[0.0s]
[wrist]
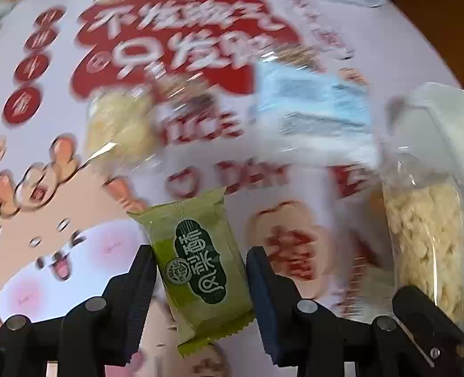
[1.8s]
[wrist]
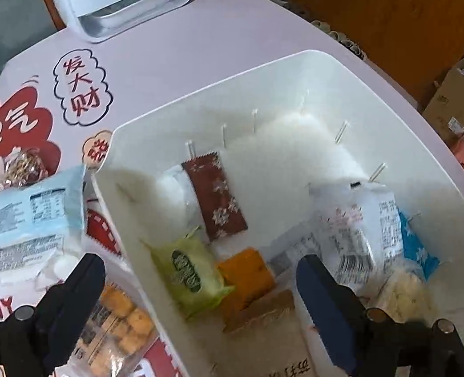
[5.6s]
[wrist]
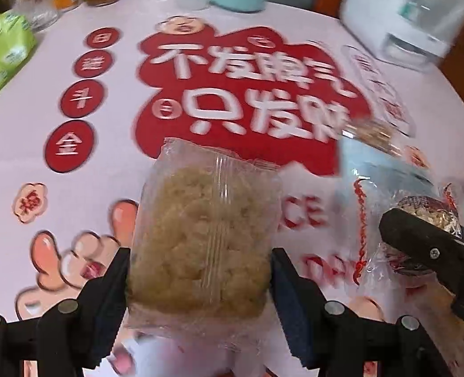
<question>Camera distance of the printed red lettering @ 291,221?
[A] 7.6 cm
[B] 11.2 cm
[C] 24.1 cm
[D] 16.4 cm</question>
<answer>C</answer>
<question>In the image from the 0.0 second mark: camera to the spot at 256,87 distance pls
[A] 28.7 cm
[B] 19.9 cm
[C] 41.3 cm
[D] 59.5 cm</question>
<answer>A</answer>
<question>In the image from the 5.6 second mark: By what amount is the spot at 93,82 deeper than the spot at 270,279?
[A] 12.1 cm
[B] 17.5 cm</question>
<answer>B</answer>
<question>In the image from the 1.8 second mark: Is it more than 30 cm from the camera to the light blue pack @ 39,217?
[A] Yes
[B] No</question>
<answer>B</answer>
